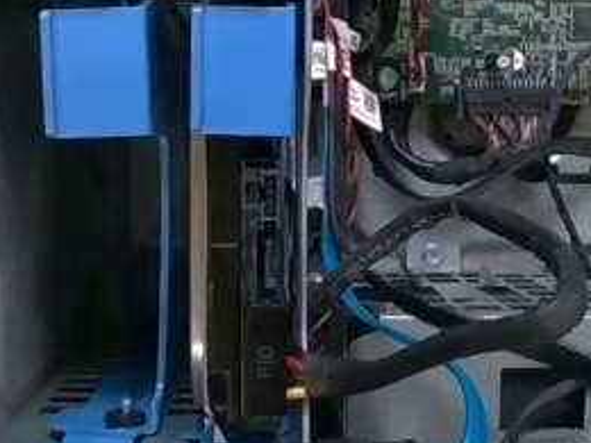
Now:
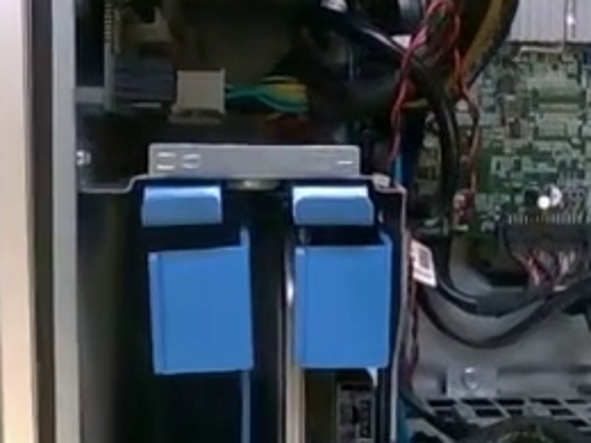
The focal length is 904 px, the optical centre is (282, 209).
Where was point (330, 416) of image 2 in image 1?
[235, 194]
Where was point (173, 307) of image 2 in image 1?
[67, 68]
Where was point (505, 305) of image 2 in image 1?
[465, 171]
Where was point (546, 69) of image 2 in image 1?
out of view
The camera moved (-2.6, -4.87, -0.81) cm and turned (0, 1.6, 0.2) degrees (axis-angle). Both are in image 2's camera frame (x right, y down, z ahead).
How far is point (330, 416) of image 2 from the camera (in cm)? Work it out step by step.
Same point in image 1: (235, 194)
Lens distortion: small
With the camera's turn undone = (235, 194) rotated by (0, -1.6, -0.2) degrees = (210, 194)
Shift in y = 194 − 416 = -222 px
Pixels from centre = 194 − 209 = -15 px
Depth = (focal length × move down − pixels from centre × move ahead) ÷ shift = (904 × (-4.87) − (-15) × (-0.81)) ÷ (-222) = (-4402.48 − 12.15) ÷ (-222) = -4414.63 ÷ (-222) = 19.9 cm
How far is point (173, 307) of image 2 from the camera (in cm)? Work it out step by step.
Same point in image 1: (67, 68)
Lens distortion: small
With the camera's turn undone = (67, 68) rotated by (0, -1.6, -0.2) degrees = (40, 68)
Shift in y = 68 − 307 = -239 px
Pixels from centre = 68 − 209 = -141 px
Depth = (focal length × move down − pixels from centre × move ahead) ÷ shift = (904 × (-4.87) − (-141) × (-0.81)) ÷ (-239) = (-4402.48 − 114.21) ÷ (-239) = -4516.69 ÷ (-239) = 18.9 cm
